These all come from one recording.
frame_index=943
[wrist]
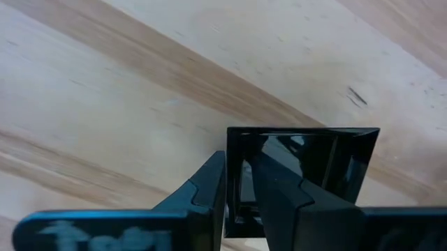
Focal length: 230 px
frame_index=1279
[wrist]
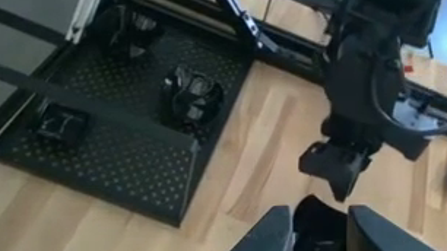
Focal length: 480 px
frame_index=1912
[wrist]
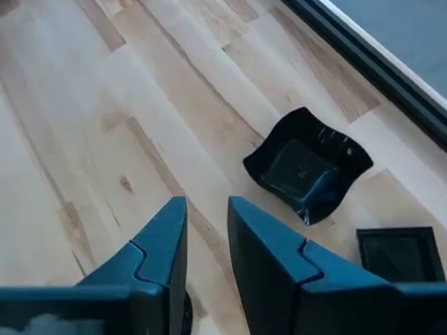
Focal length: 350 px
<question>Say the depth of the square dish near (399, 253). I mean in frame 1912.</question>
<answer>About 12.8 inches from the camera.</answer>
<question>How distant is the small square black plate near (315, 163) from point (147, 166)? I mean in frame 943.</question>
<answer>I'd say 3.3 inches.</answer>
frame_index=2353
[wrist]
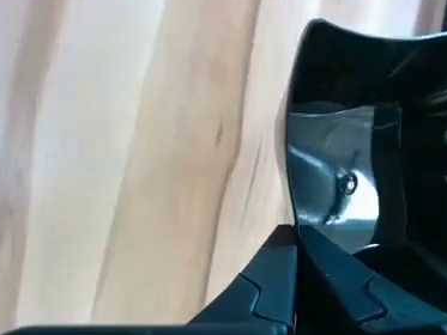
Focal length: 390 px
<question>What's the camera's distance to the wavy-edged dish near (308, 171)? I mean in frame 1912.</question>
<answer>That's 14.0 inches.</answer>
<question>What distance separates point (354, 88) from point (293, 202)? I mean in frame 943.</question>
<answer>It comes to 2.6 inches.</answer>
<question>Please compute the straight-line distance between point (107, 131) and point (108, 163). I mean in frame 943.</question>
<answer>approx 0.7 inches</answer>
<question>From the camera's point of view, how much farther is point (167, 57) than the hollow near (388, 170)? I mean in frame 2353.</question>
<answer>Roughly 2.6 inches.</answer>
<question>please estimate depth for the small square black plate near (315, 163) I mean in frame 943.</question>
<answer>I'd say 4.4 inches.</answer>
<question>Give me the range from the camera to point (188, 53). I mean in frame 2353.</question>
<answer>That's 8.4 inches.</answer>
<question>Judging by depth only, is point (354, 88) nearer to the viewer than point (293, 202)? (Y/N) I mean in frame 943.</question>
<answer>N.</answer>
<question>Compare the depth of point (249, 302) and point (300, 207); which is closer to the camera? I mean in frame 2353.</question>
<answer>It's point (249, 302).</answer>
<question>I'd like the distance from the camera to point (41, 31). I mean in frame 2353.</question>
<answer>Approximately 7.7 inches.</answer>
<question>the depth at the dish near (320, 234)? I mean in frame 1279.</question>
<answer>It's roughly 21.5 inches from the lens.</answer>
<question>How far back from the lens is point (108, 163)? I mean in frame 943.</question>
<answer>Roughly 4.6 inches.</answer>
